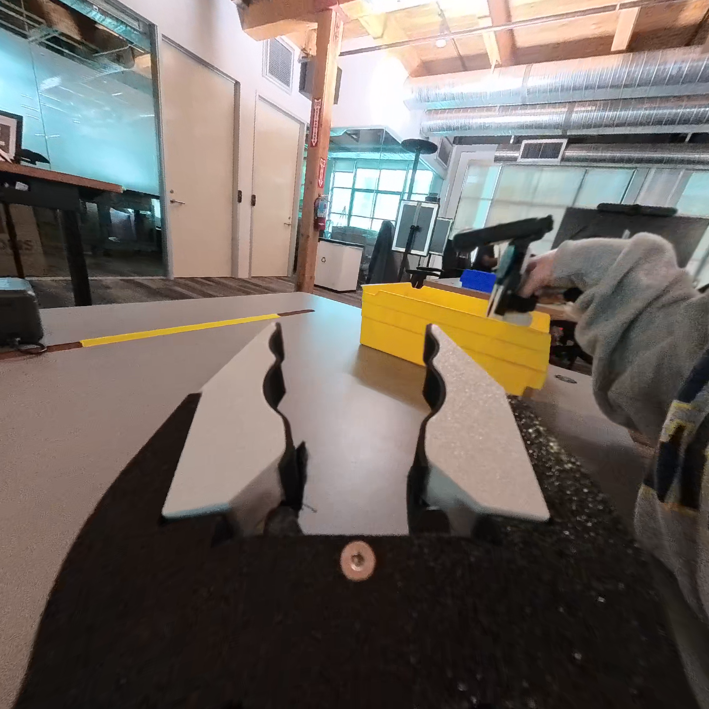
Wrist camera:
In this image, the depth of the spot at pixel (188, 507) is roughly 6 cm.
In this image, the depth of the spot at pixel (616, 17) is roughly 305 cm.
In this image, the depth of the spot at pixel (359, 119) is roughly 440 cm.
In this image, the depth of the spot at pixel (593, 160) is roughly 477 cm.
